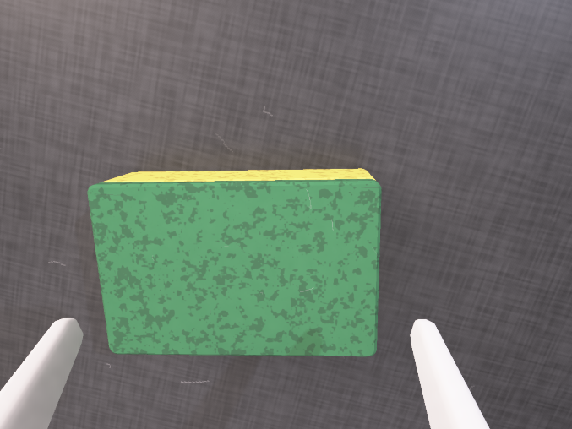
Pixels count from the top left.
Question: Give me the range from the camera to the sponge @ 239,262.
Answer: approx. 13.4 centimeters

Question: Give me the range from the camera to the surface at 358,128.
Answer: approx. 15.2 centimeters

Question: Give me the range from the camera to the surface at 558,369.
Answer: approx. 17.0 centimeters

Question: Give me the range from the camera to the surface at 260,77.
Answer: approx. 15.0 centimeters

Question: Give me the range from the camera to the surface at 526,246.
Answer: approx. 15.9 centimeters

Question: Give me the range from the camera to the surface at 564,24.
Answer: approx. 14.0 centimeters

